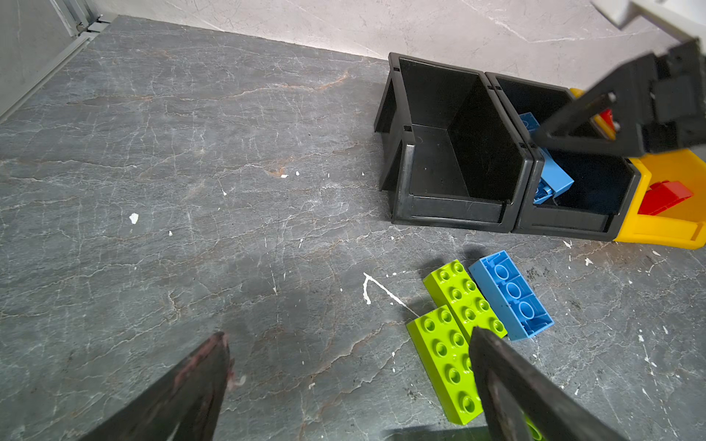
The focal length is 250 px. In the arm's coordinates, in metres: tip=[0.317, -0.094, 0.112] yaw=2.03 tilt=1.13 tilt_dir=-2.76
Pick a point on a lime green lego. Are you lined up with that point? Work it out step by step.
Lime green lego: at (439, 342)
Spot straight below the gripper: (326, 381)
Offset right in the picture ≈ 0.077 m
Offset up in the picture ≈ 0.021 m
Picture right, in the arm's axes = (cos(yaw), sin(yaw)) = (cos(2.03), sin(2.03)) = (-0.443, 0.896)
Picture up, in the arm's axes = (-sin(yaw), cos(yaw)) = (-0.896, -0.443)
Move = offset right * picture right + offset up * picture up = 0.077 * (-0.443, 0.896) + 0.021 * (-0.896, -0.443) = (-0.053, 0.060) m
New position = tip + move = (0.317, -0.094) + (-0.053, 0.060) = (0.264, -0.034) m
Length of the move = sqrt((-0.053)^2 + 0.060^2) = 0.080 m
Lined up (within 0.02 m)? 0.080 >= 0.02, so no
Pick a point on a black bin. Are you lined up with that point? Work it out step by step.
Black bin: at (457, 167)
Spot straight below the gripper: (326, 381)
Offset right in the picture ≈ 0.151 m
Offset up in the picture ≈ 0.212 m
Picture right, in the arm's axes = (cos(yaw), sin(yaw)) = (cos(2.03), sin(2.03)) = (-0.443, 0.896)
Picture up, in the arm's axes = (-sin(yaw), cos(yaw)) = (-0.896, -0.443)
Move = offset right * picture right + offset up * picture up = 0.151 * (-0.443, 0.896) + 0.212 * (-0.896, -0.443) = (-0.257, 0.041) m
New position = tip + move = (0.317, -0.094) + (-0.257, 0.041) = (0.060, -0.053) m
Length of the move = sqrt((-0.257)^2 + 0.041^2) = 0.260 m
Lined up (within 0.02 m)? 0.260 >= 0.02, so no
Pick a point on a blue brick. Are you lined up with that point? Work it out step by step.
Blue brick: at (516, 305)
Spot straight below the gripper: (326, 381)
Offset right in the picture ≈ 0.155 m
Offset up in the picture ≈ 0.049 m
Picture right, in the arm's axes = (cos(yaw), sin(yaw)) = (cos(2.03), sin(2.03)) = (-0.443, 0.896)
Picture up, in the arm's axes = (-sin(yaw), cos(yaw)) = (-0.896, -0.443)
Move = offset right * picture right + offset up * picture up = 0.155 * (-0.443, 0.896) + 0.049 * (-0.896, -0.443) = (-0.113, 0.117) m
New position = tip + move = (0.317, -0.094) + (-0.113, 0.117) = (0.204, 0.023) m
Length of the move = sqrt((-0.113)^2 + 0.117^2) = 0.163 m
Lined up (within 0.02 m)? 0.163 >= 0.02, so no
